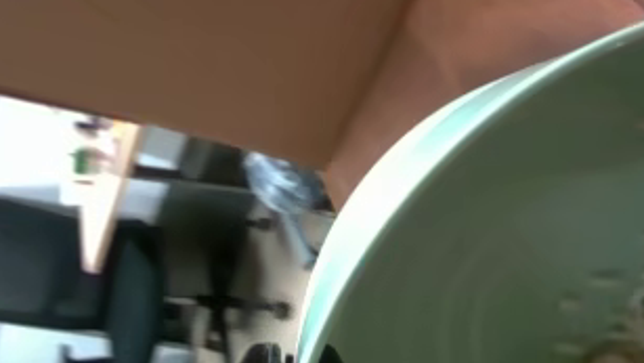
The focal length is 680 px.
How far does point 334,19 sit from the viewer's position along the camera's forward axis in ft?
1.536

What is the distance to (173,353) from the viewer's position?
2438 millimetres

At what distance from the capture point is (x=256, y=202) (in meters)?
2.239

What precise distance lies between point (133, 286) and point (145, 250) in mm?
112

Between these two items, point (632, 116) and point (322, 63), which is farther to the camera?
point (322, 63)

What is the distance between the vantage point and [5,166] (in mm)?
1959

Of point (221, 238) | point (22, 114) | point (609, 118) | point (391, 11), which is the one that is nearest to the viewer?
point (609, 118)

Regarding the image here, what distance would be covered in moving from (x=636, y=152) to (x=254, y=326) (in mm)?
2213

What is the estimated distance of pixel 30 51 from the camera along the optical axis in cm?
42.3

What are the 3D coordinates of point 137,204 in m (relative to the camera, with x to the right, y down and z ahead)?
(-0.579, 0.071, 2.119)

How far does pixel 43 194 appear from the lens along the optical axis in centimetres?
203.6

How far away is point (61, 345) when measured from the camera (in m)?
2.492

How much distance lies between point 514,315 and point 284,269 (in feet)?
6.640

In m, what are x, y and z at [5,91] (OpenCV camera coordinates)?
(-0.208, -0.059, 0.435)

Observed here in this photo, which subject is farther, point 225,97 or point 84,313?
point 84,313

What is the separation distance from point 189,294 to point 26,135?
0.775m

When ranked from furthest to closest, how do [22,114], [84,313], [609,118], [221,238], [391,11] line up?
1. [221,238]
2. [84,313]
3. [22,114]
4. [391,11]
5. [609,118]

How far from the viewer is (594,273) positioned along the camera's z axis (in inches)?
5.30

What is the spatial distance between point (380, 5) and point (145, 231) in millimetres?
1739

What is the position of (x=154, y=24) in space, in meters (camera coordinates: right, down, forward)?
(-0.110, -0.103, 0.434)

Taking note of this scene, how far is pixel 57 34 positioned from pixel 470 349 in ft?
1.216

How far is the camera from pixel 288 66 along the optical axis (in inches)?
18.97

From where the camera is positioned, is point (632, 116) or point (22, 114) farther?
point (22, 114)
